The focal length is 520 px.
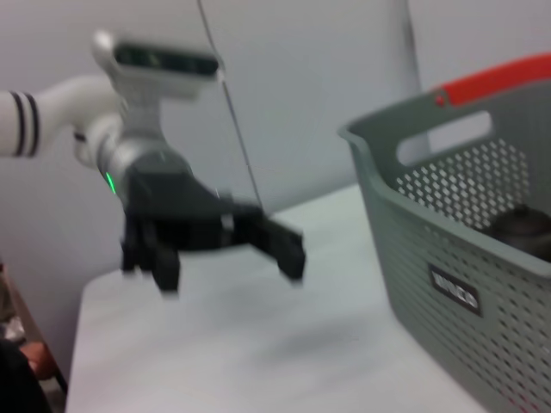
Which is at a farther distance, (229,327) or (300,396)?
(229,327)

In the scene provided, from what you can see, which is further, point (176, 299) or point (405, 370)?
point (176, 299)

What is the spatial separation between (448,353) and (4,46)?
26.74 inches

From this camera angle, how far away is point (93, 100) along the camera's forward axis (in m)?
0.496

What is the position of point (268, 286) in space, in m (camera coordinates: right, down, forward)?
(-0.016, 0.095, 0.644)

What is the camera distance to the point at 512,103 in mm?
537

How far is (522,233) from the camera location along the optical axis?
509 millimetres

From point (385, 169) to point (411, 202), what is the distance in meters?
0.144

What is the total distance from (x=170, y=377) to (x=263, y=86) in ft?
1.544

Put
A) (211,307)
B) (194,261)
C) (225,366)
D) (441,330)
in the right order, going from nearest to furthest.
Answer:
1. (441,330)
2. (225,366)
3. (211,307)
4. (194,261)

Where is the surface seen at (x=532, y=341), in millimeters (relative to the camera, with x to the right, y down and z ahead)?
(146, 77, 306)

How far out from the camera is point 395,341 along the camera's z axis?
19.18 inches

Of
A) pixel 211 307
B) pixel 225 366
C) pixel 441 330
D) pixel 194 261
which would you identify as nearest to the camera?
pixel 441 330

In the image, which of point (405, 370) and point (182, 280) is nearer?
point (405, 370)

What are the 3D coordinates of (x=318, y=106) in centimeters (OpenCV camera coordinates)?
(6.1, -16.9, 85.1)

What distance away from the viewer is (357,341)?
502 millimetres

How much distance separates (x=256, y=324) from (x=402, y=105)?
0.278m

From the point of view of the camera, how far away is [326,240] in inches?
28.03

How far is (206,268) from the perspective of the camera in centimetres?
73.6

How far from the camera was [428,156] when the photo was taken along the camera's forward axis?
0.532 m

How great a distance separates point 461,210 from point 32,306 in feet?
2.224

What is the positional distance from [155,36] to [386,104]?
1.261 ft

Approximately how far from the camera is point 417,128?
51.6 centimetres
